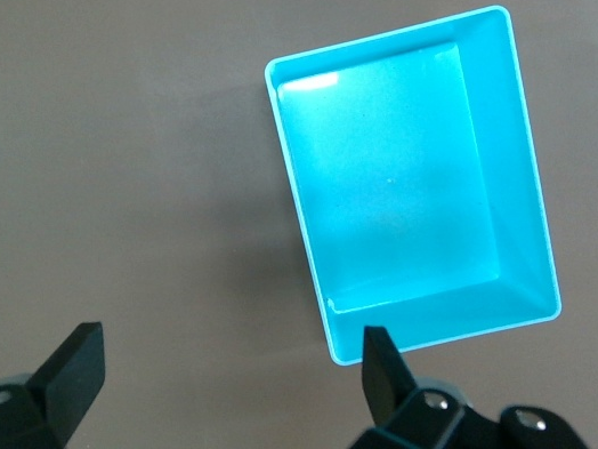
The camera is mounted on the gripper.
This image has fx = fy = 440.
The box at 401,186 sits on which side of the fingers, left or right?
right
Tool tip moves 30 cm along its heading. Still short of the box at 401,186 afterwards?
yes
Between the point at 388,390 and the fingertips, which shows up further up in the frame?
the fingertips
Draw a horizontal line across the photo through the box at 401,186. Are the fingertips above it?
no
